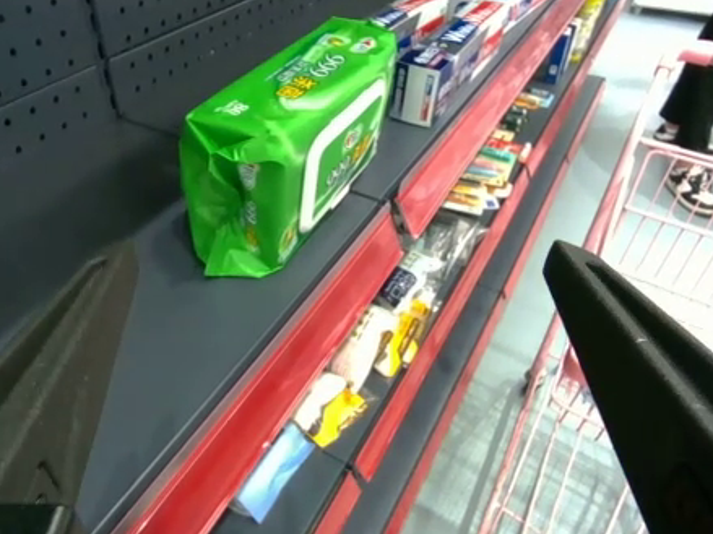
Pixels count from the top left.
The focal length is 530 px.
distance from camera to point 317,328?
0.348 meters.
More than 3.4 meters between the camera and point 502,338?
No.
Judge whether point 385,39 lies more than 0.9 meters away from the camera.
No.
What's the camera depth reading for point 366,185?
0.450 meters.
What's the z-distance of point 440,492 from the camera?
1.240 meters.
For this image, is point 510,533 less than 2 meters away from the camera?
Yes.
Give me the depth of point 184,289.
0.347 meters.
